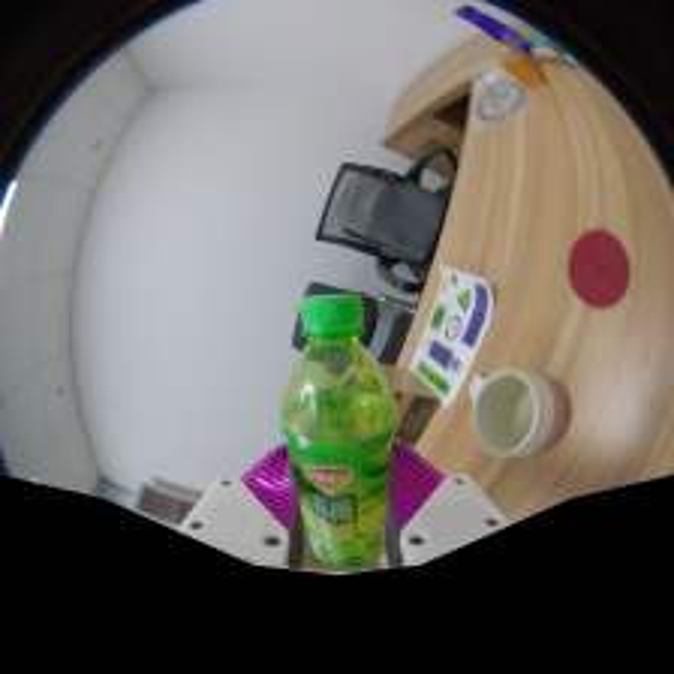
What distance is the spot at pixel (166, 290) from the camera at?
approx. 53.0 in

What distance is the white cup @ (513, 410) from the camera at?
approx. 8.8 in

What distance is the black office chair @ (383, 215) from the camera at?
approx. 38.7 in

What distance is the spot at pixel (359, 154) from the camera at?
approx. 53.3 in

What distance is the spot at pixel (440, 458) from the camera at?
approx. 12.8 in

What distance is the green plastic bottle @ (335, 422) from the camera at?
approx. 3.6 in

